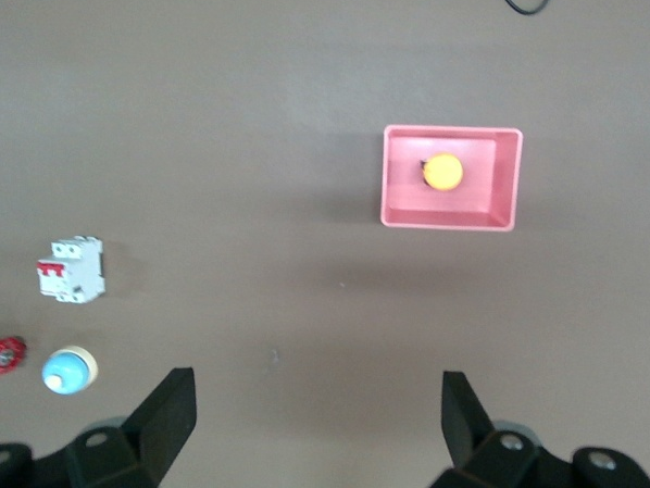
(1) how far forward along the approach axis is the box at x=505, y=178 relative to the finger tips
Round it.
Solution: Looks like 0.32 m.
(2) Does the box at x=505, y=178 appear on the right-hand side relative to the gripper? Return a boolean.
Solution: True
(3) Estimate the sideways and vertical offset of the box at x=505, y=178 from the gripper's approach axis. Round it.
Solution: The gripper should go 0.19 m to the right and 0.08 m up.
